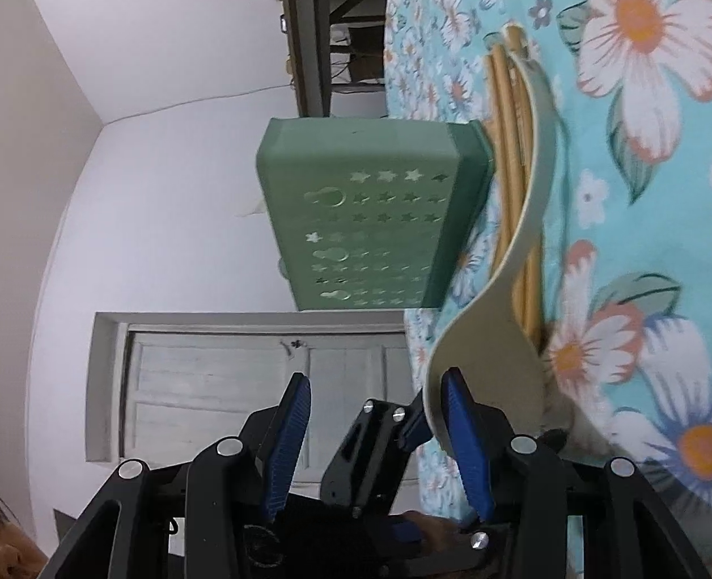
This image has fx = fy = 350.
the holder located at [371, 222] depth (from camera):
231 mm
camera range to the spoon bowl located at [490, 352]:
123 mm
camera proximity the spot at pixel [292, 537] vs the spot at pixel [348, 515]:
the spot at pixel [292, 537]
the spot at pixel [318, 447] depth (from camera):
1632 mm
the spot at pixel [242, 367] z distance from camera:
1783 mm
